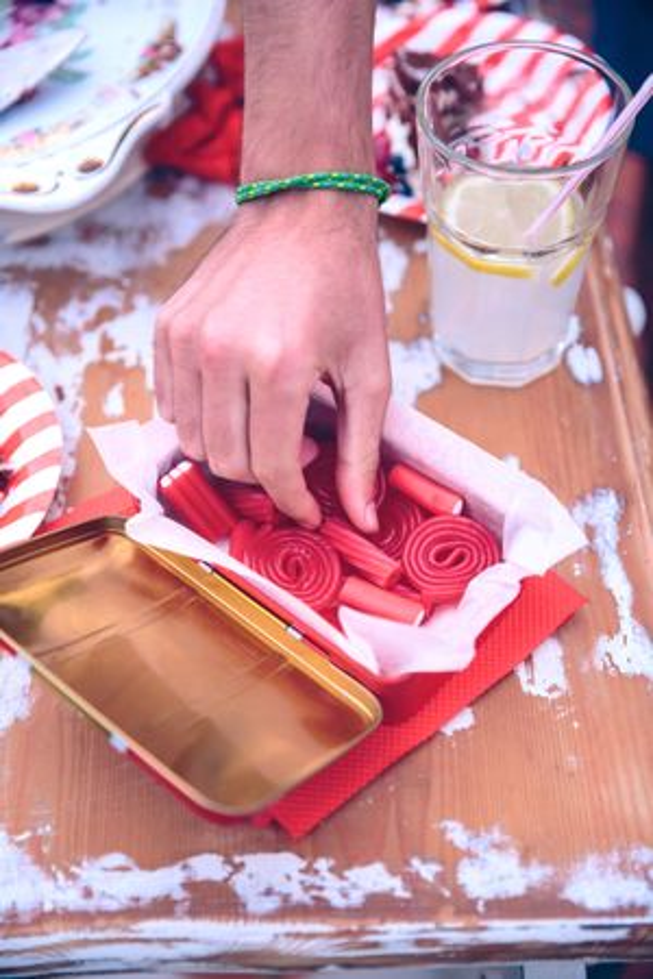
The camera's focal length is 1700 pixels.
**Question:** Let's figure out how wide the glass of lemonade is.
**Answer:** 0.080 meters

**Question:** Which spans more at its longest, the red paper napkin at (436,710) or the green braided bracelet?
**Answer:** The red paper napkin

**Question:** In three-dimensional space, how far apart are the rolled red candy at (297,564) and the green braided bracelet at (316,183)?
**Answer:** 0.152 meters

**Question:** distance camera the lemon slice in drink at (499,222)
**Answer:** 0.726 meters

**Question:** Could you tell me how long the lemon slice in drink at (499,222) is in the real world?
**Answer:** 0.059 meters

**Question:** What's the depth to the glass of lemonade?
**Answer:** 0.729 meters

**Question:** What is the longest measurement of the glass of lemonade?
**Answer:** 0.149 meters

